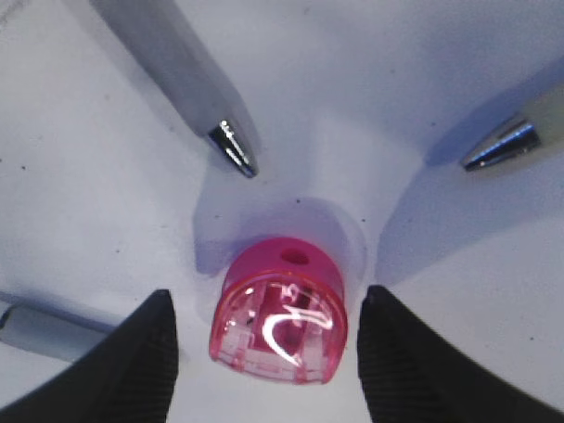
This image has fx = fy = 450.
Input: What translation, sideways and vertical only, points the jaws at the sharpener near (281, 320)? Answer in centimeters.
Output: 0.4 centimetres right; 0.4 centimetres down
